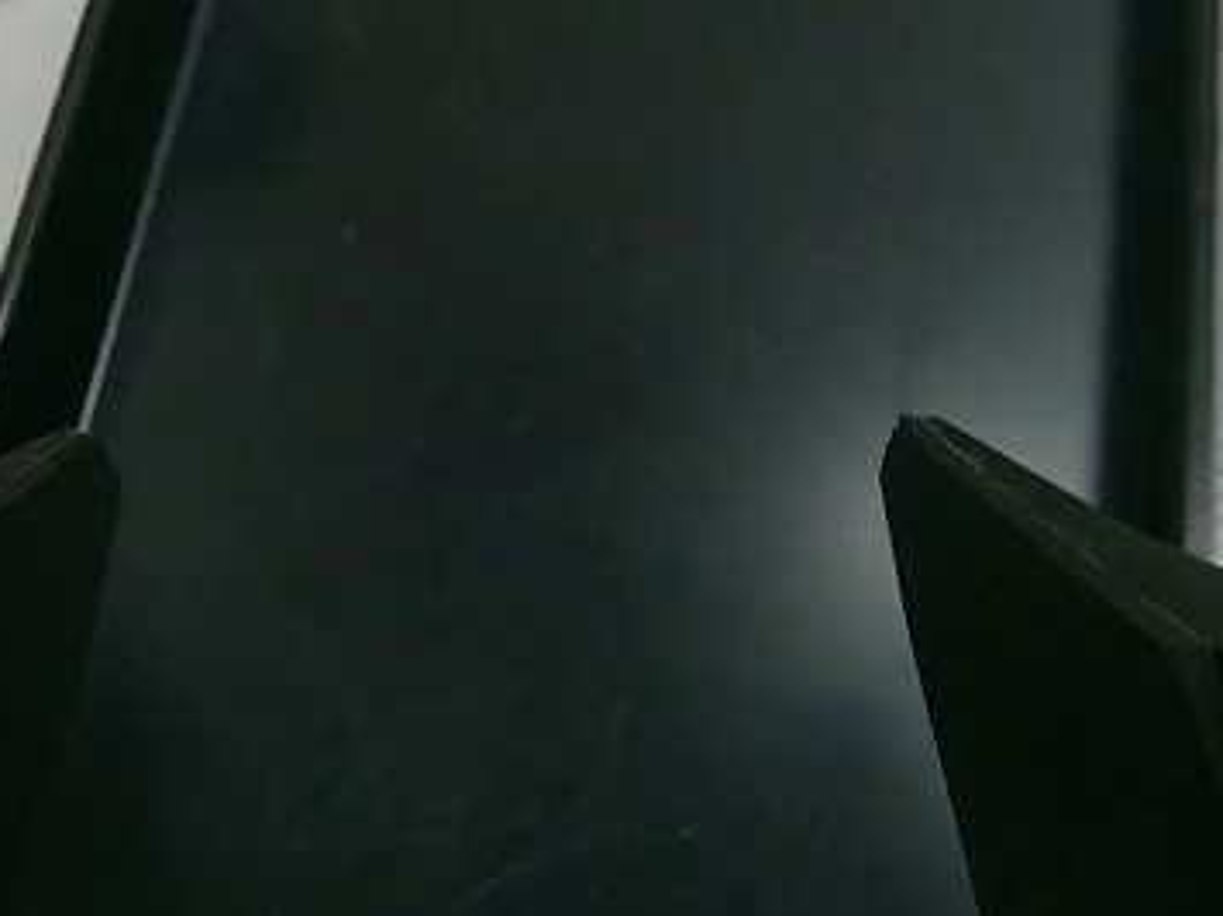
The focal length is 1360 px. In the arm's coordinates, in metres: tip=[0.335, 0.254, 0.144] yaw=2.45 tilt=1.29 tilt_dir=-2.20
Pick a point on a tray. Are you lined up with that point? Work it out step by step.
Tray: at (673, 136)
Where the gripper would land, going straight down: (660, 634)
Error right in the picture: about 0.009 m
Error up in the picture: about 0.105 m
Picture right, in the arm's axes = (cos(yaw), sin(yaw)) = (cos(2.45), sin(2.45)) = (-0.770, 0.638)
Picture up, in the arm's axes = (-sin(yaw), cos(yaw)) = (-0.638, -0.770)
Move = error right * picture right + error up * picture up = 0.009 * (-0.770, 0.638) + 0.105 * (-0.638, -0.770) = (-0.074, -0.075) m
Target = tip + move = (0.335, 0.254) + (-0.074, -0.075) = (0.261, 0.179) m
Distance to move = sqrt((-0.074)^2 + (-0.075)^2) = 0.105 m
Lined up (within 0.02 m)? 0.105 >= 0.02, so no
